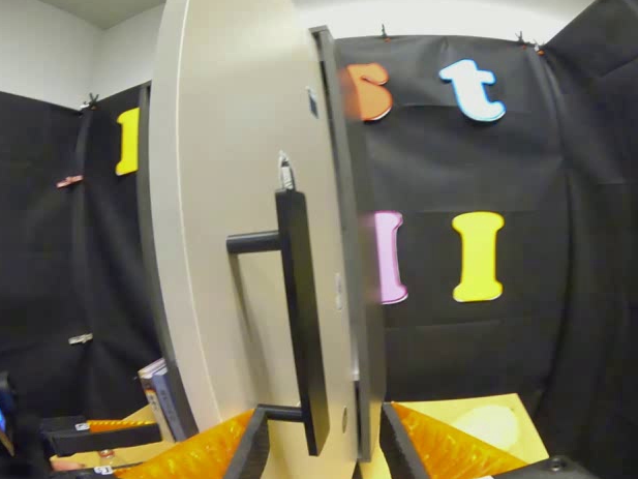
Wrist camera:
The spot at pixel [466, 399] lies at roughly 75.3 centimeters from the camera.
Between the spot at pixel [399, 466] and the spot at pixel [250, 332], the nearer to the camera turns out to be the spot at pixel [399, 466].
The distance between the lens and the spot at pixel [545, 390] is 79.5 centimeters.
In terms of distance to the camera, between the spot at pixel [403, 437] and the spot at pixel [261, 26] the larger belongs to the spot at pixel [261, 26].
The distance from the camera to the spot at pixel [529, 65] is 78.6 centimeters.
distance from the spot at pixel [399, 466] to the spot at pixel [250, 332] is roughly 10.1 centimeters
